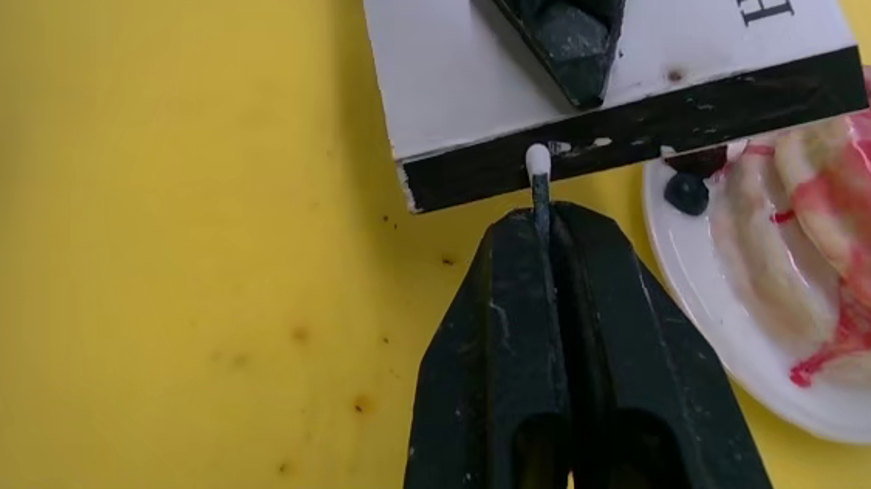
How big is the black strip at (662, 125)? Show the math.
True size ≈ 8.3 cm
Edge pixels: (410, 188), (860, 77)
Size in the image = sqrt((860 - 410)^2 + (188 - 77)^2) = 463 px
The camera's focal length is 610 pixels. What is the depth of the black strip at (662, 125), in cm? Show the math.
Distance from the camera = focal length * true size / size in the image = 610 * 8.3 / 463 = 10.9 cm
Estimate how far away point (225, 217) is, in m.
0.144
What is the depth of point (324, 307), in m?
0.142
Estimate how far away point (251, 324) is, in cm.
13.3
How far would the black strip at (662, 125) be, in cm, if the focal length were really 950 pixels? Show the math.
Distance from the camera = focal length * true size / size in the image = 950 * 8.3 / 463 = 17.0 cm
